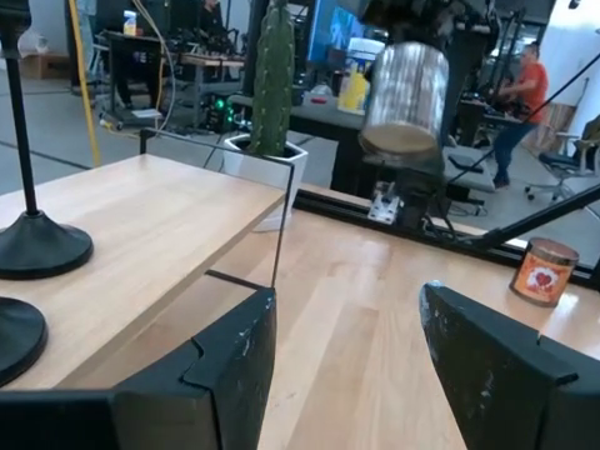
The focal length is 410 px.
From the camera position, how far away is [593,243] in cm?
334.3

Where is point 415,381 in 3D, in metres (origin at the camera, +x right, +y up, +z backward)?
(0.126, -0.171, -0.436)

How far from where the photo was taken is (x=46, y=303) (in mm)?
235

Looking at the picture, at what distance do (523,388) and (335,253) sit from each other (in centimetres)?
63.1

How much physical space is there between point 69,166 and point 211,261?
3593 millimetres

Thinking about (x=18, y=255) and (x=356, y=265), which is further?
(x=356, y=265)

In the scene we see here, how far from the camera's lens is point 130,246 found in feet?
1.01

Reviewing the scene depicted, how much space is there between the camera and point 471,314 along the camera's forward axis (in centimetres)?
8.3

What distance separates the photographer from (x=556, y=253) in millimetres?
623

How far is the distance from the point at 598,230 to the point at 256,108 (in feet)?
13.53

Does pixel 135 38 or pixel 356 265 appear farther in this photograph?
pixel 135 38

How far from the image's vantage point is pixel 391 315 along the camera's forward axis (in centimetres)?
54.6

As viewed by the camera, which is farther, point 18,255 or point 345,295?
point 345,295

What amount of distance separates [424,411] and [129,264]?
1.024ft

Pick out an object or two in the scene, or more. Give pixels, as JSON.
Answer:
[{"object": "silvery ribbed glass jar", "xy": [405, 93]}]

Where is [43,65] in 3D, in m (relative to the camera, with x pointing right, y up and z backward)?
(-3.725, 2.311, -5.909)

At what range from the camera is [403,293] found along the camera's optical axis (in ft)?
1.98

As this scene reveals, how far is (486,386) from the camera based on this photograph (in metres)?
0.07
